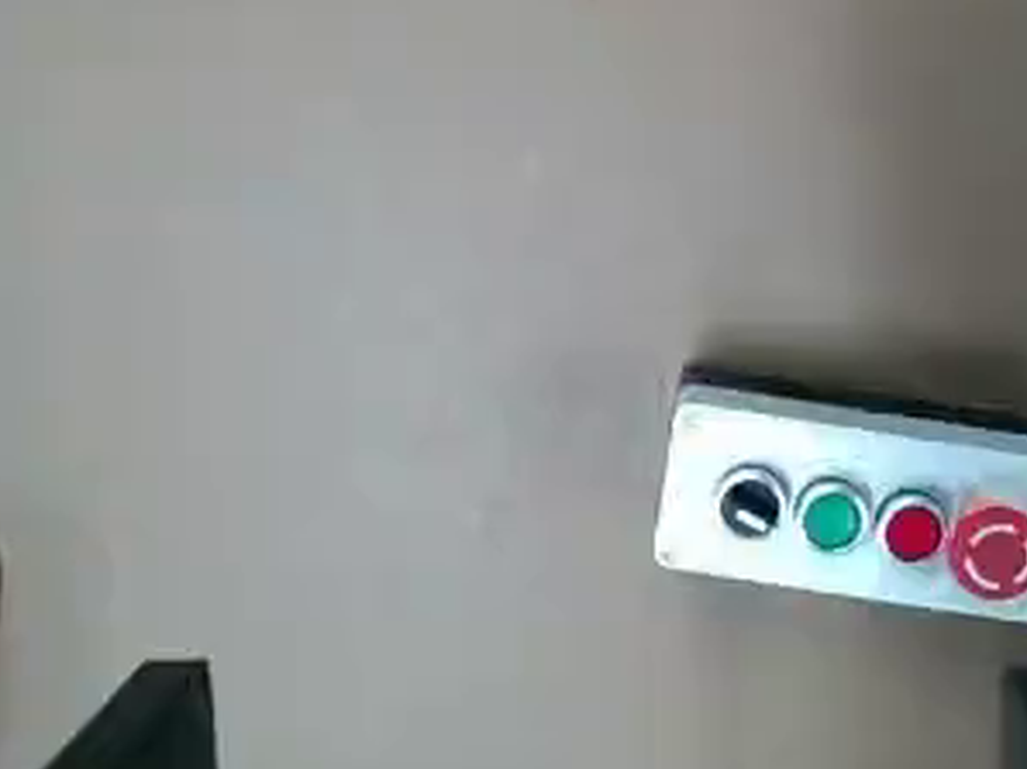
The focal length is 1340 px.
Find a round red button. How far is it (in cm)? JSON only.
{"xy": [1001, 546], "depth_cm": 52.8}
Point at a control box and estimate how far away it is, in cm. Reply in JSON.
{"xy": [908, 508], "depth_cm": 53.9}
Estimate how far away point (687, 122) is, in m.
0.591
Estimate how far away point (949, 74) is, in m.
0.586
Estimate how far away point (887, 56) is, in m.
0.585
